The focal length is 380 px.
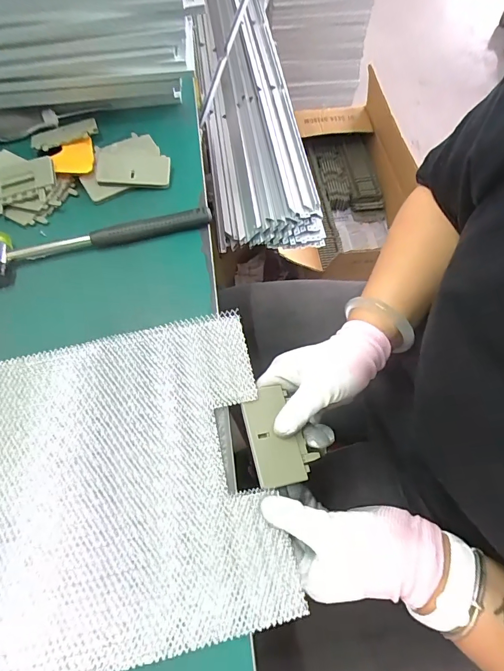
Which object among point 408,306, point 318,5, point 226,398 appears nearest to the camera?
point 226,398

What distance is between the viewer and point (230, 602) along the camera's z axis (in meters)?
0.270

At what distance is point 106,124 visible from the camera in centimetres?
51.6

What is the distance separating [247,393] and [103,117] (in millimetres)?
439

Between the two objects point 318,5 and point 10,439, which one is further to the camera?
point 318,5

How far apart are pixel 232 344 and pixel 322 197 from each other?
0.858m

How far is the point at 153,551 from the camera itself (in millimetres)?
283

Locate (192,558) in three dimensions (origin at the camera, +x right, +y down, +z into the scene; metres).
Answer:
(-0.044, 0.166, 0.282)

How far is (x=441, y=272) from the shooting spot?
37.2cm

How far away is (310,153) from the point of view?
112.3cm

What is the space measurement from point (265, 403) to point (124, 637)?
0.195m

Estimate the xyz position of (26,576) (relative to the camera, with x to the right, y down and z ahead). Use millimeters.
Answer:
(-166, 177, 277)

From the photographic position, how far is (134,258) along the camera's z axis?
1.423 feet

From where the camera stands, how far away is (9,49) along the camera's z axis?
1.329ft

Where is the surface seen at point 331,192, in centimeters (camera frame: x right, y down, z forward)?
(22.8, -41.1, 108.6)

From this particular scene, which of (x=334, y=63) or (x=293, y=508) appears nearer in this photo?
(x=293, y=508)

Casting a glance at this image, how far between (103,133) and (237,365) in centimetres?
38.5

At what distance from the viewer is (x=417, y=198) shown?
0.403 meters

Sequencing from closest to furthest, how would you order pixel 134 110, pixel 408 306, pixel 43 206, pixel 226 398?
1. pixel 226 398
2. pixel 408 306
3. pixel 43 206
4. pixel 134 110

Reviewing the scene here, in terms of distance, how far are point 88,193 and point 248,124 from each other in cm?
50.4

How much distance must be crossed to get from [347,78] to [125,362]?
1592 mm

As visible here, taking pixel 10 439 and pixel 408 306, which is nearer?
pixel 10 439

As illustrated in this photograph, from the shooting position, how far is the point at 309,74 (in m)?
1.454
